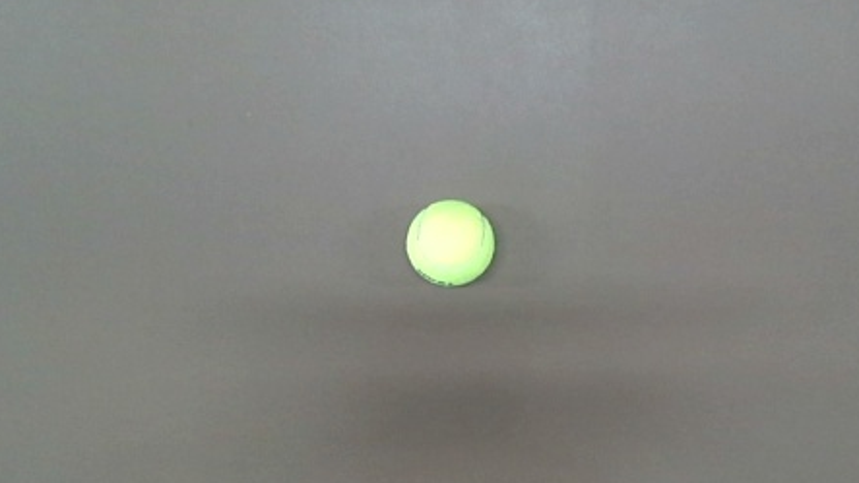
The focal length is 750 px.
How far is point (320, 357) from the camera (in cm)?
62.0
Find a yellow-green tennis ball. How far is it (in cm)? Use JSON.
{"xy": [448, 235], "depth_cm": 55.9}
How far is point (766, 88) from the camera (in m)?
0.594
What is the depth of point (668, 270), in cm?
61.2
